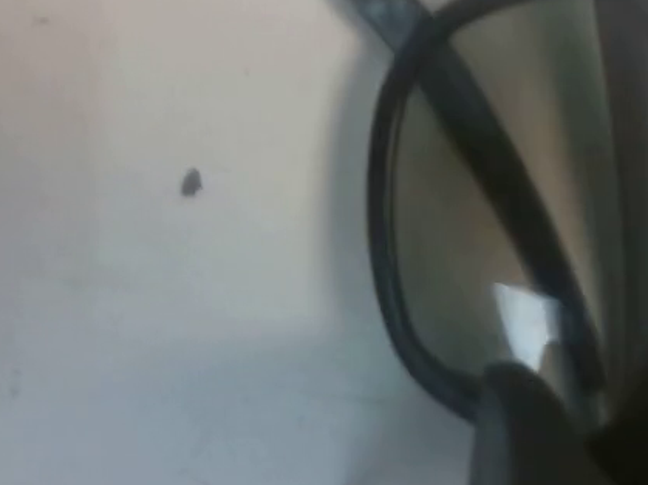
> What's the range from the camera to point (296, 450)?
146 millimeters
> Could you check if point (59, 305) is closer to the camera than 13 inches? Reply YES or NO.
YES
